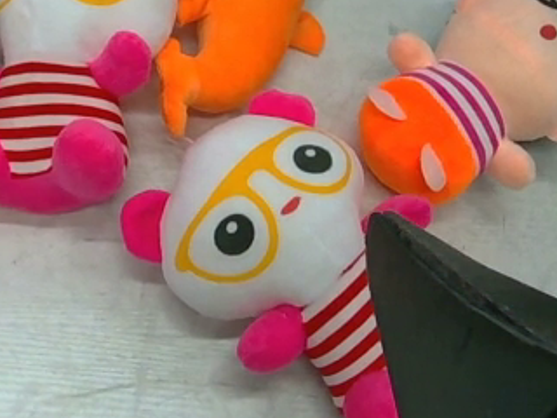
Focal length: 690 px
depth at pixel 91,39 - 37.2 cm.
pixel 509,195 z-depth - 48.8 cm.
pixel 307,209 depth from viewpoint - 35.4 cm.
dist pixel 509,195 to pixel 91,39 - 29.9 cm.
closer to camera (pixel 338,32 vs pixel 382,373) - Pixel 382,373.
